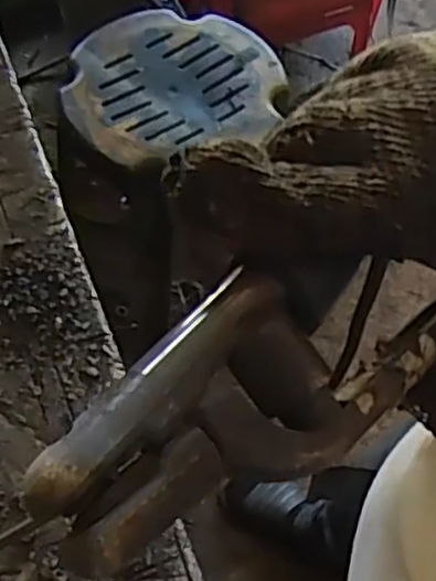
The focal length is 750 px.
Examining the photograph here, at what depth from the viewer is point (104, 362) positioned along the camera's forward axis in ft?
1.171

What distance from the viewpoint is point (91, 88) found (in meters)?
1.081

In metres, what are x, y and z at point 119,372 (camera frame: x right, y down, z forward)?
(-0.047, 0.039, 0.354)

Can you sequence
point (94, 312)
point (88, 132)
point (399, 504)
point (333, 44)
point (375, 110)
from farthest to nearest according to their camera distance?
point (333, 44)
point (88, 132)
point (94, 312)
point (399, 504)
point (375, 110)

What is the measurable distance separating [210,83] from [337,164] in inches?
35.01

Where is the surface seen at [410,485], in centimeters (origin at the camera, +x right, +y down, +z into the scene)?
(7.4, 7.5, 28.6)

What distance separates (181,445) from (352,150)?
0.111 meters

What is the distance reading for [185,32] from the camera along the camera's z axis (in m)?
1.140

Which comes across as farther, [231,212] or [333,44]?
[333,44]

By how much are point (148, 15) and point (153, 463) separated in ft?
3.437

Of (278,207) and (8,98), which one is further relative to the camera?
(8,98)

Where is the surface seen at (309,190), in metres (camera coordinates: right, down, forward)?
(0.029, -0.031, 0.243)

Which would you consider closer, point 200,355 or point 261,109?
point 200,355

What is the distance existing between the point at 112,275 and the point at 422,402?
3.750 feet

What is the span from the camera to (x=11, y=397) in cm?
35.1

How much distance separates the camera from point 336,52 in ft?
5.500

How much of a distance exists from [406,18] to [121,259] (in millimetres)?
913

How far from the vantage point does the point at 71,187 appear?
1489mm

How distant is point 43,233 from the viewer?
400mm

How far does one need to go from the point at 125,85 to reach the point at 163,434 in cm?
94.4

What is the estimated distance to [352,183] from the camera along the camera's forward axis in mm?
245

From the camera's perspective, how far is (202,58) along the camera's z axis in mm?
1122

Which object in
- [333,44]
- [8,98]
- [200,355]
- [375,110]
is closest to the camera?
[200,355]
